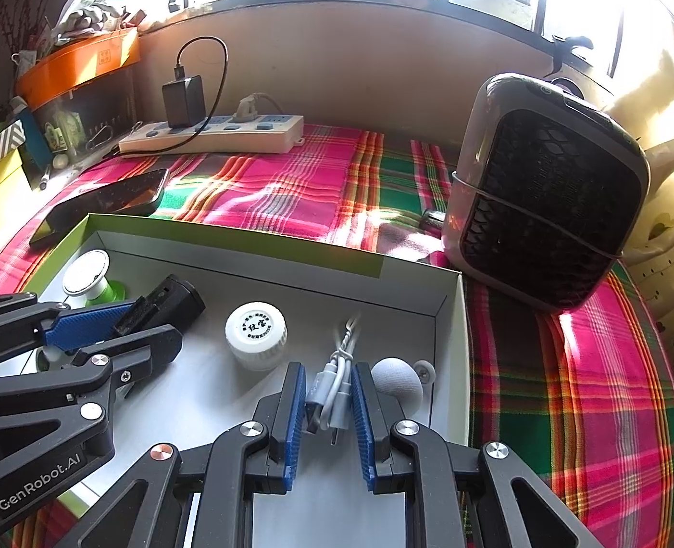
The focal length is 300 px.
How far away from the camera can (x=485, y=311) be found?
16.4cm

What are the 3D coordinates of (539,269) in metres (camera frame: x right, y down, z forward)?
(0.117, -0.005, 0.143)

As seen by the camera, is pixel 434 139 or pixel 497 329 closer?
pixel 497 329

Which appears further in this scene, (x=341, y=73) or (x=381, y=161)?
(x=341, y=73)

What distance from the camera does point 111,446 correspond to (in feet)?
0.19

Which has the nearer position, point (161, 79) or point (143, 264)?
point (143, 264)

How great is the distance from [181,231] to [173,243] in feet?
0.04

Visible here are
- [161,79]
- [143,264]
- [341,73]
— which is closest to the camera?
[143,264]

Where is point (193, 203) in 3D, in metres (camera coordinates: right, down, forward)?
(-0.116, -0.060, 0.219)

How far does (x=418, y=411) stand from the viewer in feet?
0.38

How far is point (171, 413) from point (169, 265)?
96 millimetres

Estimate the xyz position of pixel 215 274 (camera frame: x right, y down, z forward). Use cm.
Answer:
(-7.1, -0.1, 16.3)

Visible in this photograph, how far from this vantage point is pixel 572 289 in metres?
0.14

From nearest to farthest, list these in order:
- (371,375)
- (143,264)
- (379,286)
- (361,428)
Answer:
(361,428)
(371,375)
(379,286)
(143,264)

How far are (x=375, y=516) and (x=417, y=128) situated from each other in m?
0.44

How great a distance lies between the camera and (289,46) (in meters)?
0.34

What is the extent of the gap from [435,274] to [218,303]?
112 mm

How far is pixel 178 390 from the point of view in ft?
0.38

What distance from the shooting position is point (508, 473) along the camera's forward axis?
0.05 meters

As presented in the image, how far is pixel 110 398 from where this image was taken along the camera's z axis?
7.0cm

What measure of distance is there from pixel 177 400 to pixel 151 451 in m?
0.06

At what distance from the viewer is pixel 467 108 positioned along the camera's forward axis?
340 mm

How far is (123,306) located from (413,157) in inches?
12.60
